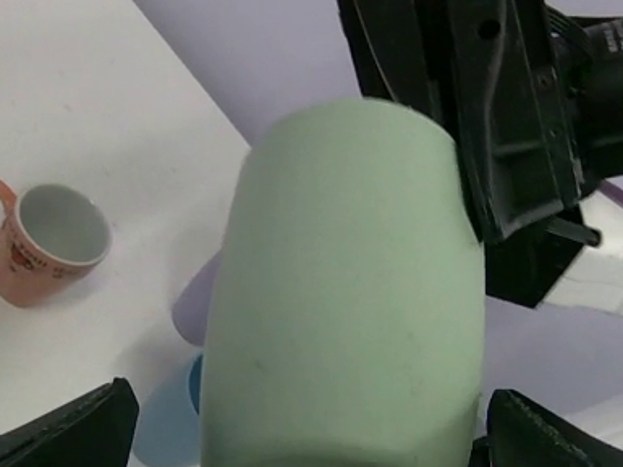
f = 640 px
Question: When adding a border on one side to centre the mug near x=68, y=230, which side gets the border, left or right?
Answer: Left.

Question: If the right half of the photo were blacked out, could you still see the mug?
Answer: Yes.

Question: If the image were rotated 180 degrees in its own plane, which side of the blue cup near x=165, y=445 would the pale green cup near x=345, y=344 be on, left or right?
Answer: Left.

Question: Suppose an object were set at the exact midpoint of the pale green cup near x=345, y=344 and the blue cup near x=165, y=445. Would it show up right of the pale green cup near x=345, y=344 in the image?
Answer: No.

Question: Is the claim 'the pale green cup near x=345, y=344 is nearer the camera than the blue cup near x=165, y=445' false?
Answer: No.

